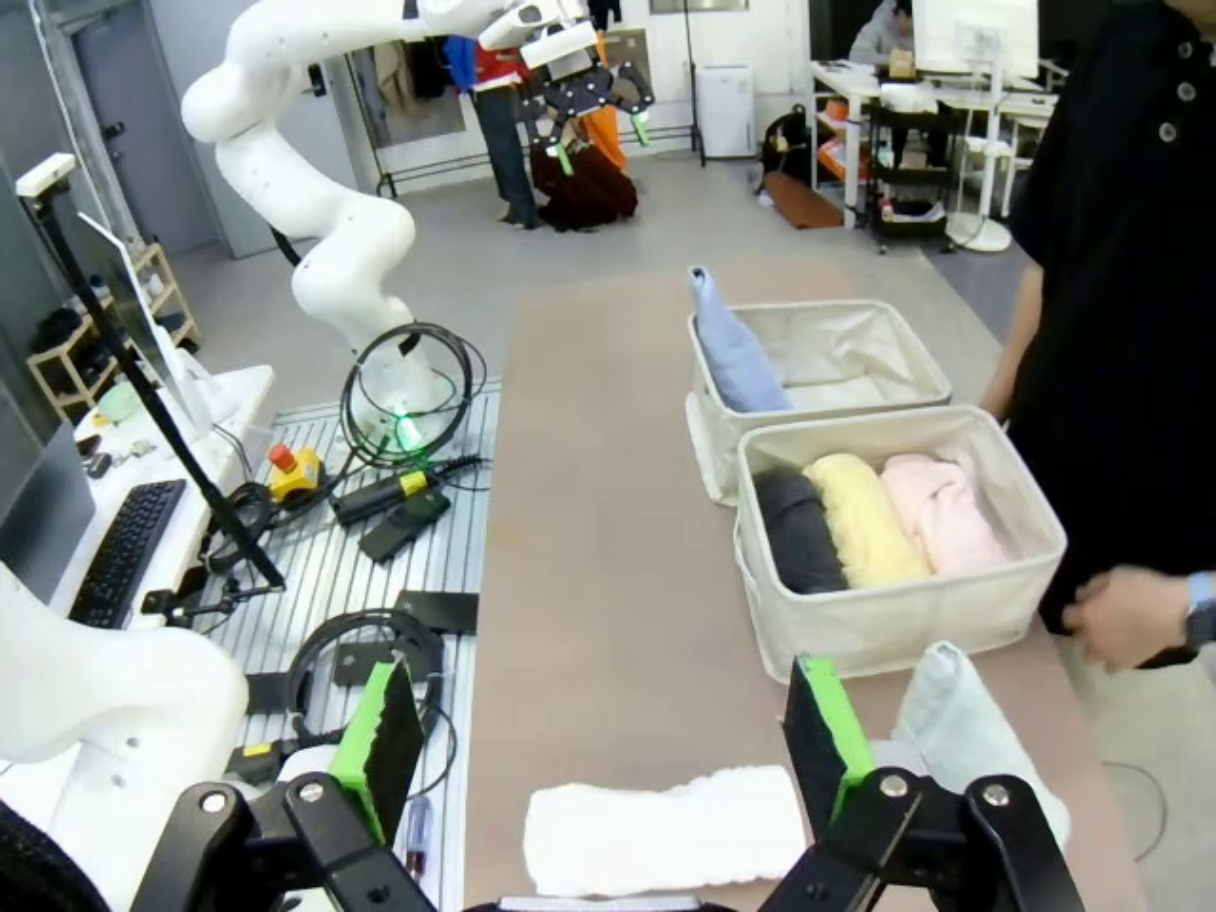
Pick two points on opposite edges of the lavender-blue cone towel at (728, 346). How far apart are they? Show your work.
Real size: about 6.4 cm
Edge pixels: (706, 359), (752, 332)
Apparent size = sqrt((752 - 706)^2 + (359 - 332)^2) = 53 px
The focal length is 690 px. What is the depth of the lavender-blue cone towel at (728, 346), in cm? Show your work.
Distance = focal length * real size / apparent size = 690 * 6.4 / 53 = 83.3 cm
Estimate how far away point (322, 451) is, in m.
1.187
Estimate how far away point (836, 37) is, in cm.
339.3
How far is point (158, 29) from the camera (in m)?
2.813
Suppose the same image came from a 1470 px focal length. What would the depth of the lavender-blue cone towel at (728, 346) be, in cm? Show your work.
Distance = focal length * real size / apparent size = 1470 * 6.4 / 53 = 177.5 cm
